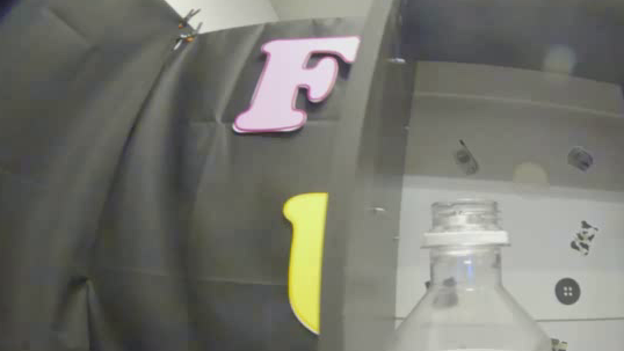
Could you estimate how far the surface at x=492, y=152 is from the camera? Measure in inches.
Somewhere near 21.5 in.
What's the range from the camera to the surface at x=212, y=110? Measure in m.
Roughly 1.033 m from the viewpoint.
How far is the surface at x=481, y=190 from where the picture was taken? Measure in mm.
About 523 mm.
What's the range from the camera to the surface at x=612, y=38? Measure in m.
Close to 0.397 m.
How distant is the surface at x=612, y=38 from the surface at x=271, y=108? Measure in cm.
It's about 79.1 cm.
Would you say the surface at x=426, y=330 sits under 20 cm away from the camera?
yes
